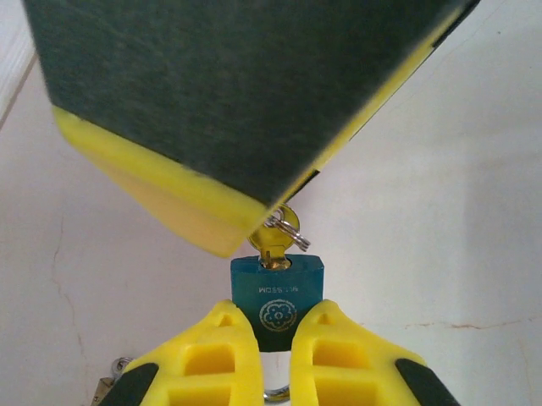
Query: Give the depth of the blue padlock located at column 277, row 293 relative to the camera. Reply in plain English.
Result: I'd estimate 0.084 meters.
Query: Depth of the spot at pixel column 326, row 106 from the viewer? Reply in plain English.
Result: Roughly 0.034 meters.
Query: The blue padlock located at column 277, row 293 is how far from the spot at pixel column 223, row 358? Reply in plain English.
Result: Just about 0.020 meters.
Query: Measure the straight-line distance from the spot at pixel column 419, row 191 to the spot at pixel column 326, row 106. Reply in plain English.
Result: 0.198 meters
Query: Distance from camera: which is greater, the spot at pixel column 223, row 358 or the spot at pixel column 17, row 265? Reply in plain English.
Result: The spot at pixel column 17, row 265 is deeper.
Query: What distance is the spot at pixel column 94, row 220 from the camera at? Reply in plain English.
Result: It's about 0.324 meters away.
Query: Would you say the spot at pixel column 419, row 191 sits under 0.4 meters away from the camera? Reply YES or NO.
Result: YES
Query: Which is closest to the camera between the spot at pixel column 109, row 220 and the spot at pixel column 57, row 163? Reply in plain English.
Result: the spot at pixel column 109, row 220
